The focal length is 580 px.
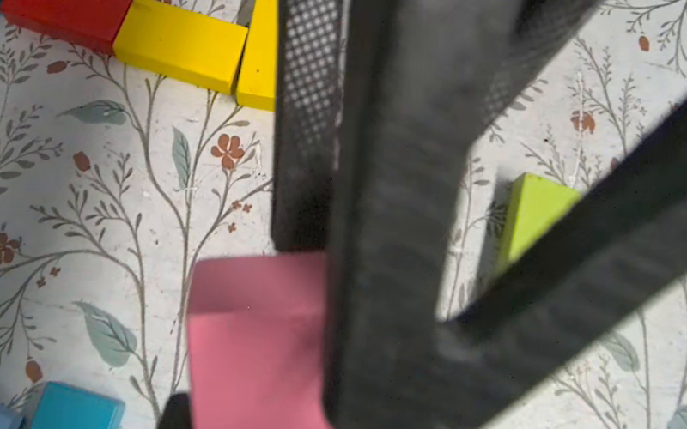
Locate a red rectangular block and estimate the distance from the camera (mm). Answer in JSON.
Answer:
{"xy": [68, 2], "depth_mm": 263}

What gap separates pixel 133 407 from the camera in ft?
0.80

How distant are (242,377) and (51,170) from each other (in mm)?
221

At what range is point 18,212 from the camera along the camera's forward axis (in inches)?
9.96

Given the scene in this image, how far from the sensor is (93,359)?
245 millimetres

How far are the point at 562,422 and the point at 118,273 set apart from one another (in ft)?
0.64

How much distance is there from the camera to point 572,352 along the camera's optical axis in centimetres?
6.8

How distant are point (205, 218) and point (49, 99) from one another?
0.317 feet

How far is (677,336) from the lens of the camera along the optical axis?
28.1 centimetres

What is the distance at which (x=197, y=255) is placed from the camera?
0.854 ft

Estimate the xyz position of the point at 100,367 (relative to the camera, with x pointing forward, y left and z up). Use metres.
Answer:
(0.245, 0.101, -0.057)

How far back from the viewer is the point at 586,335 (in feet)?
0.22

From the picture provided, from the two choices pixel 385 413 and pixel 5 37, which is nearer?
pixel 385 413

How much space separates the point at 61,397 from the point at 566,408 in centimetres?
20.3

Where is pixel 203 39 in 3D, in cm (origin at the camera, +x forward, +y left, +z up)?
(26.8, 6.9, 8.1)

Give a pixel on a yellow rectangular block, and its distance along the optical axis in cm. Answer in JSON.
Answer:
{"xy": [180, 43], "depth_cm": 26.6}

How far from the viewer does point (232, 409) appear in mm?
81
